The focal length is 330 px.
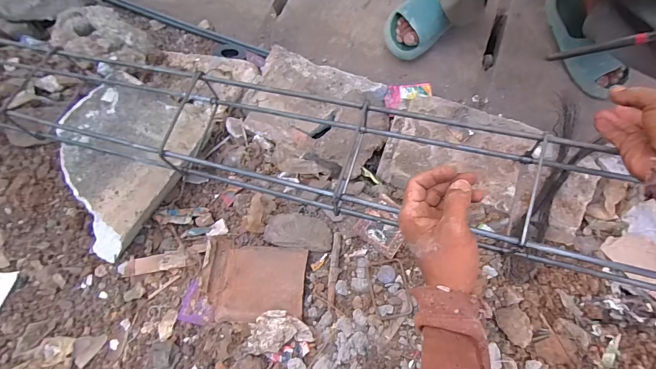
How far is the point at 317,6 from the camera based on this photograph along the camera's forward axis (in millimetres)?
998

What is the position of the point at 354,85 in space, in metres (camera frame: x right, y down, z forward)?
(0.064, -0.228, 0.779)

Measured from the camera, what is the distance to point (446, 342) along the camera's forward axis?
269 millimetres

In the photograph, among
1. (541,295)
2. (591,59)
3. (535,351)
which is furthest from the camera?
(591,59)

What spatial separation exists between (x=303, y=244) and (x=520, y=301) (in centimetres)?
37.0

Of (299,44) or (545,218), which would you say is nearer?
(545,218)

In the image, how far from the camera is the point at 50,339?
0.552 metres

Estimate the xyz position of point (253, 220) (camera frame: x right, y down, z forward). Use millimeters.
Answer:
(-131, 65, 598)

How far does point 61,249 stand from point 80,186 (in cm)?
14.1

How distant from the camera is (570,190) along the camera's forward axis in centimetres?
60.9

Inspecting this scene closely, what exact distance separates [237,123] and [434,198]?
0.554 metres

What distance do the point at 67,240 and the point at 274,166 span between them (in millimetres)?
386

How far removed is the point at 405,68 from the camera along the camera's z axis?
88.9cm

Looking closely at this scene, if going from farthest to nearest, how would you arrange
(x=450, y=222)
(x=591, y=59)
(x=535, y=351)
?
1. (x=591, y=59)
2. (x=535, y=351)
3. (x=450, y=222)

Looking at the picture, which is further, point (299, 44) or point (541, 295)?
point (299, 44)

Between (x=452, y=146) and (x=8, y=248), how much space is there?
2.452 ft

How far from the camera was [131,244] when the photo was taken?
24.29 inches

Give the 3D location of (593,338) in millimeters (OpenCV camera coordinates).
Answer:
(415, 241, 489)

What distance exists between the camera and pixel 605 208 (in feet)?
2.053

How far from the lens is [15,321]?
57.0 centimetres

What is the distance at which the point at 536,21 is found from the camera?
0.902 meters

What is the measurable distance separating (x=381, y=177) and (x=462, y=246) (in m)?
0.386

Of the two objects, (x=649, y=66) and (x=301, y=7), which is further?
(x=301, y=7)
